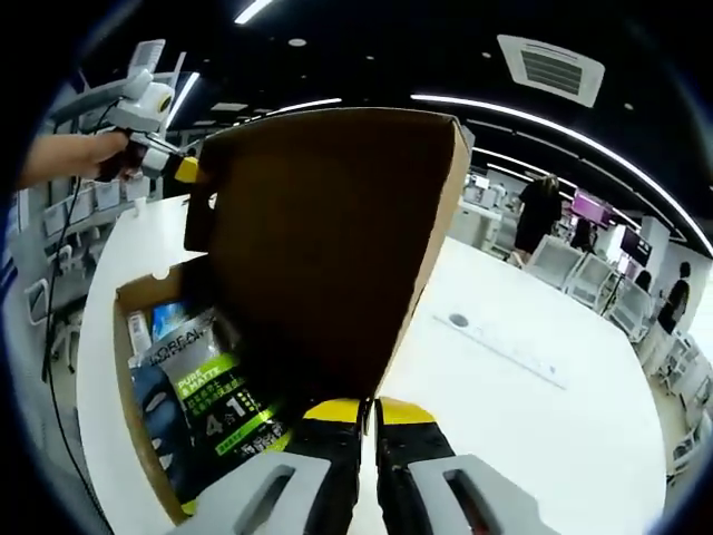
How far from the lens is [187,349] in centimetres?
15.5

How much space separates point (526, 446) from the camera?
7.33 inches

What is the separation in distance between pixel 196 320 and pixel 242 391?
10.5 centimetres

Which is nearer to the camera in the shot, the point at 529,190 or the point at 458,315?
the point at 458,315

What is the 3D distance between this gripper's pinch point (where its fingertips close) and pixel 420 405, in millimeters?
149

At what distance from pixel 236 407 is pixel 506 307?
1.827 feet

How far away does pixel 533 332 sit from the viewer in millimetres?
413

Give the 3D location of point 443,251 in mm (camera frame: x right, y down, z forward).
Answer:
(259, -116, 762)

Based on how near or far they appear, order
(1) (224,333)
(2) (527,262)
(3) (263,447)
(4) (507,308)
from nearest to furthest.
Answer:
(3) (263,447) → (1) (224,333) → (4) (507,308) → (2) (527,262)

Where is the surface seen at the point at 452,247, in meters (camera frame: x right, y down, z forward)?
(0.318, -0.140, 0.828)

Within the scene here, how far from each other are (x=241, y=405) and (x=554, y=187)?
291.6cm

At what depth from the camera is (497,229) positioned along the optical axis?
262.1cm

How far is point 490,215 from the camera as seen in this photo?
2638mm

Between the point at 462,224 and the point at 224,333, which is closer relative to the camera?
the point at 224,333

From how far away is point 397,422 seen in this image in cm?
8.0

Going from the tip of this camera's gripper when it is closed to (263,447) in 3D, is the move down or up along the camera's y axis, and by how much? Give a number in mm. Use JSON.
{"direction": "down", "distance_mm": 42}

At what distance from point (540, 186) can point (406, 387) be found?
2.70 m

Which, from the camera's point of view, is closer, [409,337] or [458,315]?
[409,337]

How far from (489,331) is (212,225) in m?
0.48

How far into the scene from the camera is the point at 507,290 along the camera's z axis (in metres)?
0.58

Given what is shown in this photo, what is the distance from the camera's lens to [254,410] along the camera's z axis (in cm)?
12.7

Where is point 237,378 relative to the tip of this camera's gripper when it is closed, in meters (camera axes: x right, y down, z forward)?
(-0.106, 0.012, 0.017)

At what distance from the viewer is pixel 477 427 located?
0.22m

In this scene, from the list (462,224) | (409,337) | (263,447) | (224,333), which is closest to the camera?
(263,447)

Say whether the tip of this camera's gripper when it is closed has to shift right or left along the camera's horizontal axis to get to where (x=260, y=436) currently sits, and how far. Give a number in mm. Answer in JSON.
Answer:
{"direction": "left", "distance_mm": 77}

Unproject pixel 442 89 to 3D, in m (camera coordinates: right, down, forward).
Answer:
(1.246, -3.230, 2.734)

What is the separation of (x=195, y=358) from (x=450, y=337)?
0.35 metres
